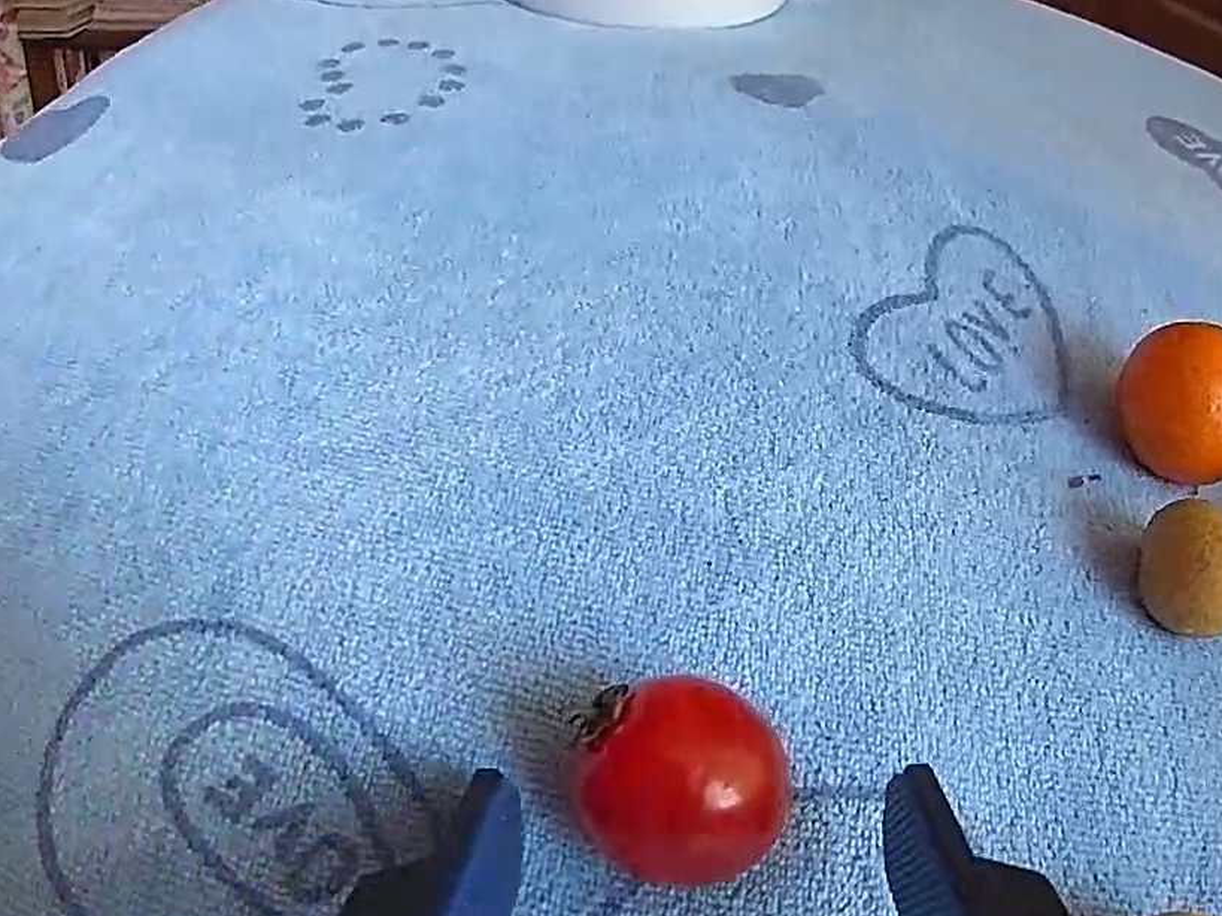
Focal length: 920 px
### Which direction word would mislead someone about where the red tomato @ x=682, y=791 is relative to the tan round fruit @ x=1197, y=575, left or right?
Right

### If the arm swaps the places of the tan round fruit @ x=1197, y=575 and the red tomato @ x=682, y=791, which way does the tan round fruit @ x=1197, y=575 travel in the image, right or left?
Left

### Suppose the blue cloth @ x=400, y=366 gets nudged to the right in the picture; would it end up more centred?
Yes

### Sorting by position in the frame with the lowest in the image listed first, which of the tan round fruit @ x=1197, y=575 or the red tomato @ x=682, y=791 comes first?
The red tomato

